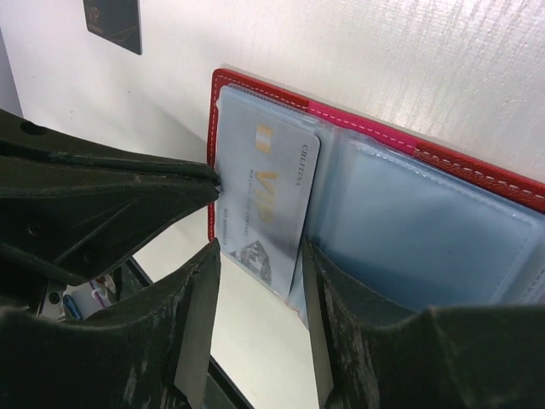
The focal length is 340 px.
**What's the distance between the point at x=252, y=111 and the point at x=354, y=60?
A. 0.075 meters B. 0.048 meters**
B. 0.048 meters

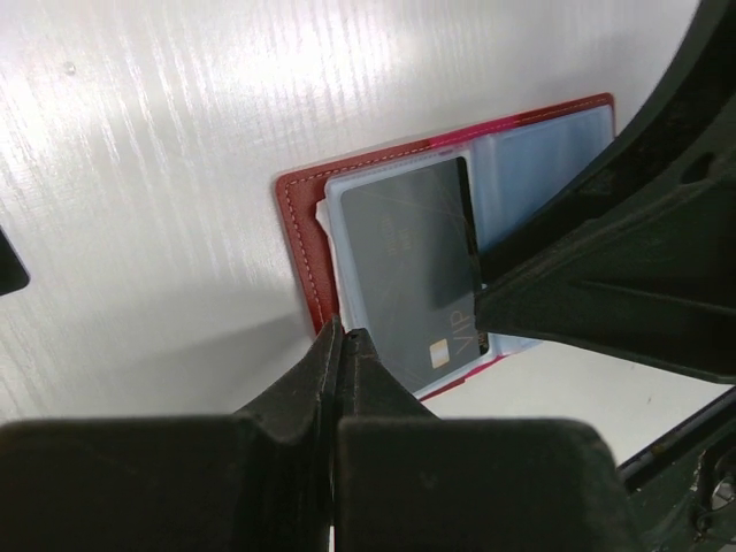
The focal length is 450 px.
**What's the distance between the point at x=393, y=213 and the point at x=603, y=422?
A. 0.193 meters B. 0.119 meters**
A. 0.193 meters

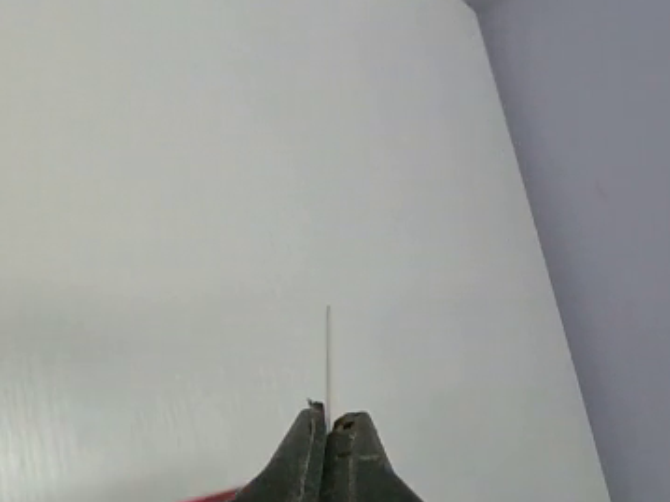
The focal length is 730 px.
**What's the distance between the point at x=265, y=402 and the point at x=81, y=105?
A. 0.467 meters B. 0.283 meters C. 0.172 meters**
C. 0.172 meters

